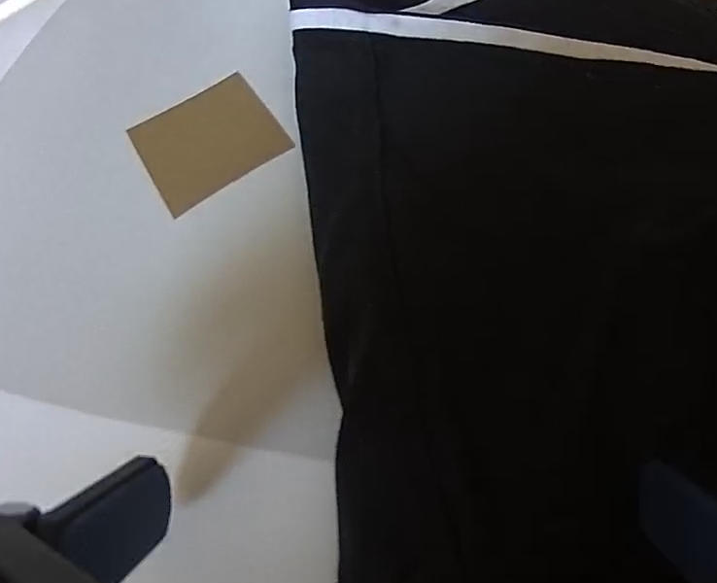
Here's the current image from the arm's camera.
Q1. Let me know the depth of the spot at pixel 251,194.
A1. 213 mm, roughly.

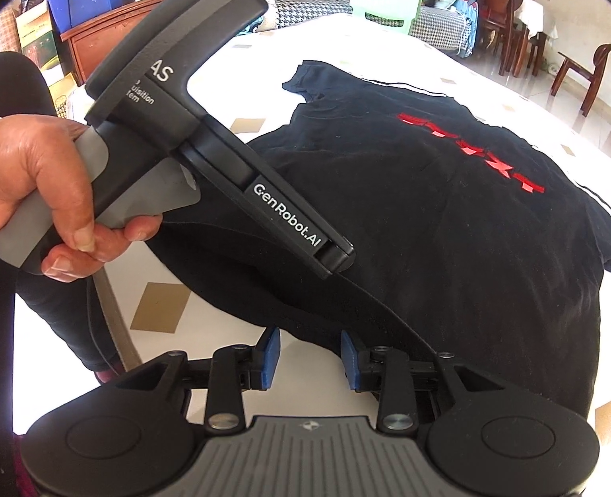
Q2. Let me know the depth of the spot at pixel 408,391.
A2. 68 mm, roughly.

